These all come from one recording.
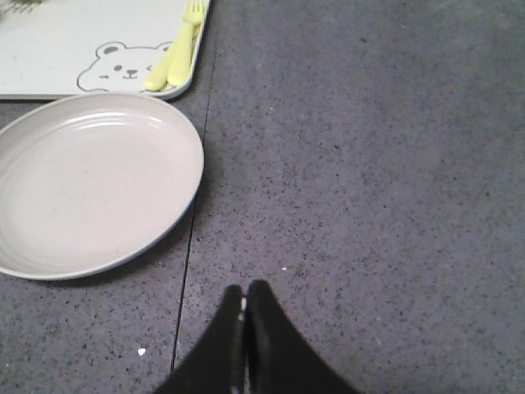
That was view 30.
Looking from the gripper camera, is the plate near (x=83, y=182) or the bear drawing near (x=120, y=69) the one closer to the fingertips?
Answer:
plate
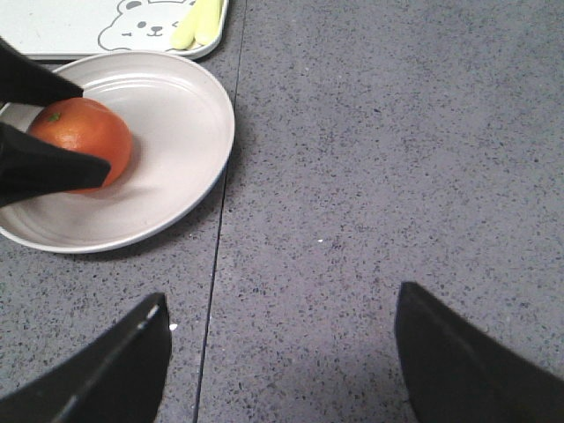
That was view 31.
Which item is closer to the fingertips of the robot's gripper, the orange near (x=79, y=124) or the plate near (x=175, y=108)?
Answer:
orange
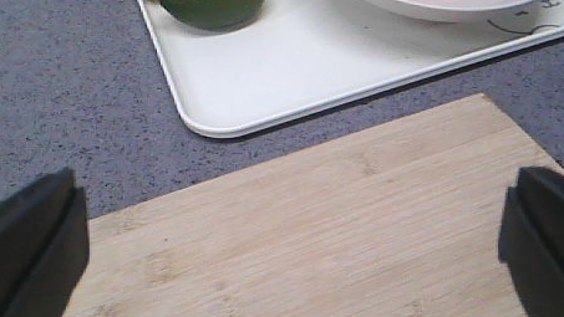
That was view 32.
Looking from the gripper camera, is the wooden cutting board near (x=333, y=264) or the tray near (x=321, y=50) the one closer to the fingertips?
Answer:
wooden cutting board
